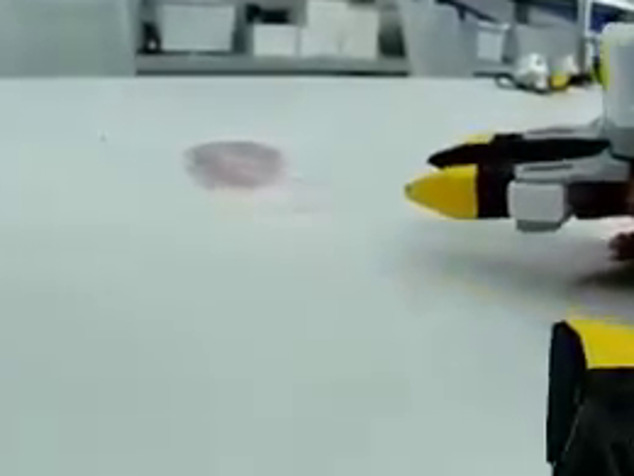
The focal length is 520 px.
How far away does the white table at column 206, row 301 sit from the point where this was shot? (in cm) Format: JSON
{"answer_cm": 24.4}
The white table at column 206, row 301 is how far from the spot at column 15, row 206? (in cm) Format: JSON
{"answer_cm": 17.8}
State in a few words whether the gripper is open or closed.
It looks open.
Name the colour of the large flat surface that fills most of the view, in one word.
White
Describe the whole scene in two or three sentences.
A pale, mostly bare tabletop fills the view, with a faint pinkish oval patch on it. Black, yellow and grey mechanical parts reach in from the right side. Behind the table, blurry shelving holds white and grey containers, and a few small objects sit near the table's far right edge.
